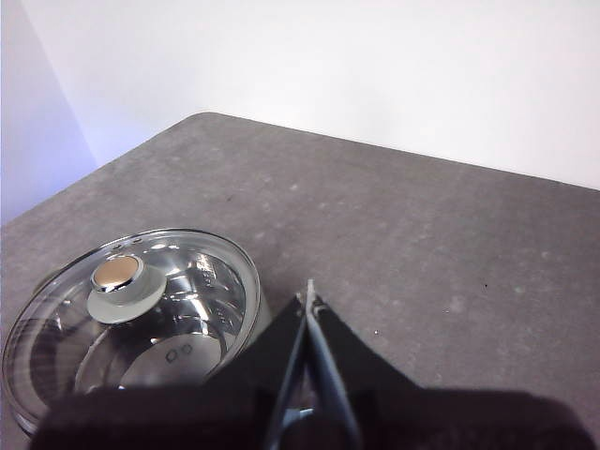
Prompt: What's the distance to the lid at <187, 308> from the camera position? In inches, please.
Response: roughly 20.7in

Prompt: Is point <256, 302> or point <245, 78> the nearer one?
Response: point <256, 302>

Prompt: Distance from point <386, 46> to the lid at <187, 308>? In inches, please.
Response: roughly 22.0in

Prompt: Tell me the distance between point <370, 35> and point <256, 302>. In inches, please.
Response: roughly 22.3in

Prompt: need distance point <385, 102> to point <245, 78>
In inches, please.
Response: roughly 13.7in

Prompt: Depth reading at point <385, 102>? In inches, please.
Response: roughly 32.1in

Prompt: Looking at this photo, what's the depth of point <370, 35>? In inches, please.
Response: roughly 29.8in

